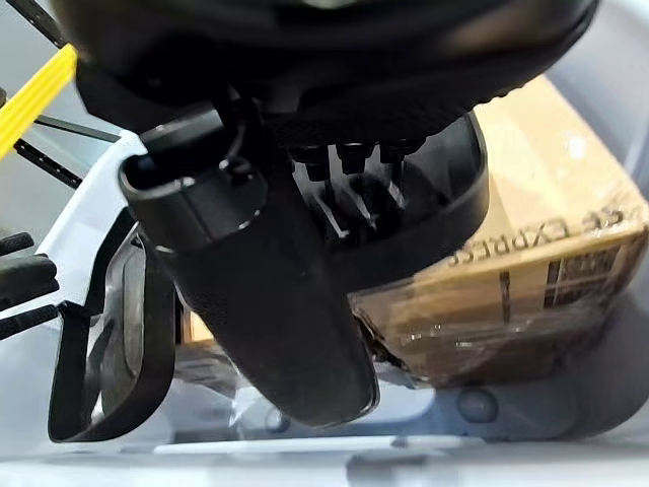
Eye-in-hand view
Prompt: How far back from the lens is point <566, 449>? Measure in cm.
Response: About 11.9 centimetres.

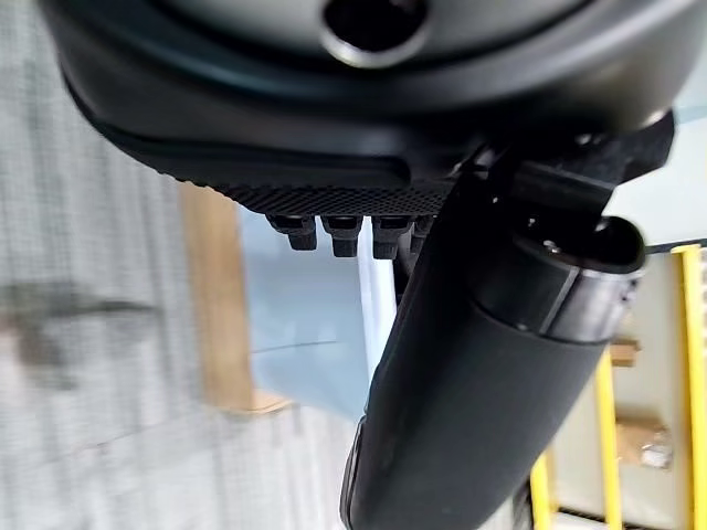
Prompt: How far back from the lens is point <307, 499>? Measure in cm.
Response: About 84.0 centimetres.

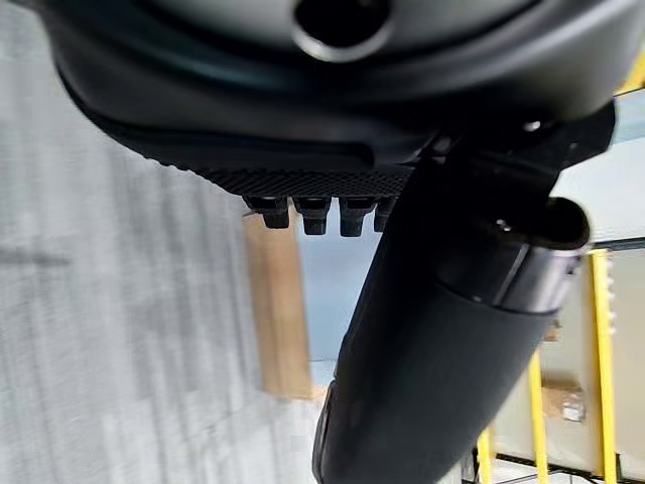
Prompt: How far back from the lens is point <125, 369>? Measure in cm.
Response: About 59.2 centimetres.

